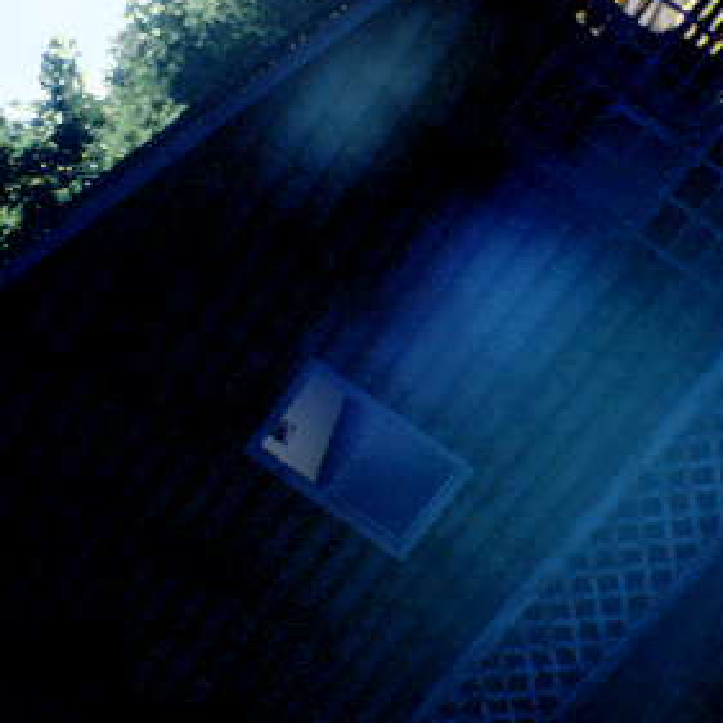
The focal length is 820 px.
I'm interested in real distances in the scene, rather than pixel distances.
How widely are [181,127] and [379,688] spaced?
16.5 feet

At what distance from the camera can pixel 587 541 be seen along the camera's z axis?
7.03 metres

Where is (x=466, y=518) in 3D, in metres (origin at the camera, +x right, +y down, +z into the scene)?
(0.87, 1.19, 7.00)

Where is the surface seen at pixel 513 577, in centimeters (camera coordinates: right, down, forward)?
(125, 167, 715)

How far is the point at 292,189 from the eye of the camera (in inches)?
241

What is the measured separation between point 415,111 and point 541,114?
35.2ft

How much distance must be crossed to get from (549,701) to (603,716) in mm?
917

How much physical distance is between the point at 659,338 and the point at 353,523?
2880 mm

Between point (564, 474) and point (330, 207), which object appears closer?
point (330, 207)

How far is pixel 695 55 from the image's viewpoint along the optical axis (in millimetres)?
15735

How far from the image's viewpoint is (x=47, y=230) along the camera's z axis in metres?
5.88

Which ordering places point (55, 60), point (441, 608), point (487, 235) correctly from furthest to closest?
point (55, 60) → point (441, 608) → point (487, 235)

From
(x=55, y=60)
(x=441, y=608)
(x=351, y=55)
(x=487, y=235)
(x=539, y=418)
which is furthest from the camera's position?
(x=55, y=60)

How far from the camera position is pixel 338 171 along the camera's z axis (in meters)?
6.03

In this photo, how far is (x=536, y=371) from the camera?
643 centimetres

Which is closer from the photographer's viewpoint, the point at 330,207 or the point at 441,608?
the point at 330,207

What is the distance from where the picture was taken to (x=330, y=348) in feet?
21.6

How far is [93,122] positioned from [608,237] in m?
51.2

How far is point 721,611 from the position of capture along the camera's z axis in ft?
21.4

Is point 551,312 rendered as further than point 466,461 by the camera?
No

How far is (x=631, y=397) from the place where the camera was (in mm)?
6403

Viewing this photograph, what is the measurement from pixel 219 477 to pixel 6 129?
45467 millimetres

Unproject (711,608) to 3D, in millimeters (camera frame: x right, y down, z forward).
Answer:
(2676, 1804, 6640)
